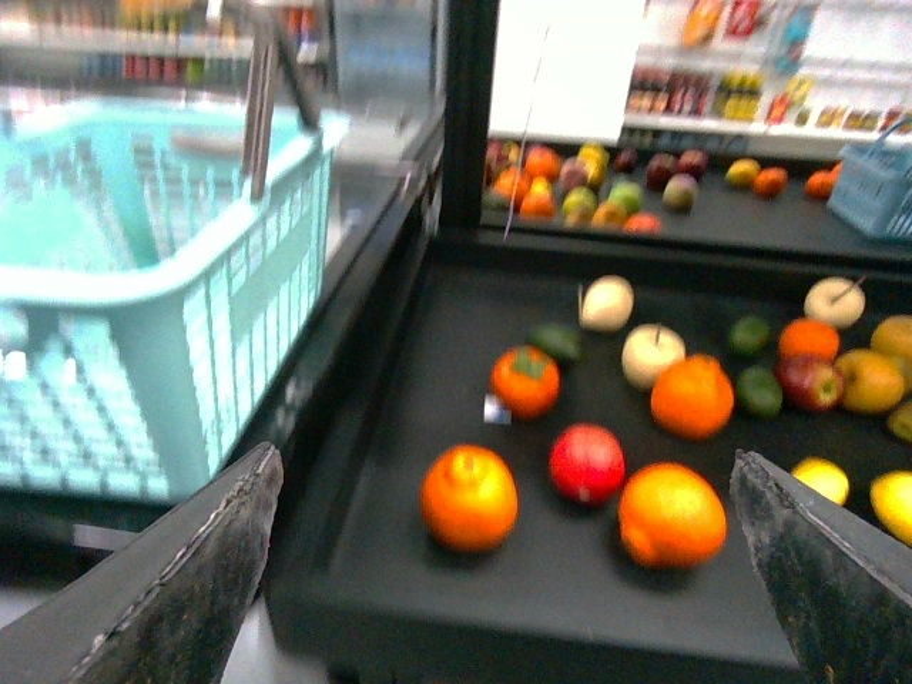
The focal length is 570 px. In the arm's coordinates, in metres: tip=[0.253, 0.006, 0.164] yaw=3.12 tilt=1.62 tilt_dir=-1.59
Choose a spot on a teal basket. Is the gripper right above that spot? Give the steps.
Teal basket: at (157, 284)
Going straight down, the gripper lands: below the image
Offset right in the image ≈ -0.148 m
Offset up in the image ≈ 0.167 m
Image right, in the arm's axes = (cos(yaw), sin(yaw)) = (cos(3.12), sin(3.12)) = (-1.000, 0.022)
Image up, in the arm's axes = (-sin(yaw), cos(yaw)) = (-0.022, -1.000)
Move = offset right × image right + offset up × image up = -0.148 × (-1.000, 0.022) + 0.167 × (-0.022, -1.000) = (0.144, -0.170) m
Goal = tip + move = (0.253, 0.006) + (0.144, -0.170) = (0.397, -0.164) m
Length of the move = √(0.144² + (-0.170)²) = 0.223 m
Lined up (within 0.02 m)? 0.223 ≥ 0.02, so no
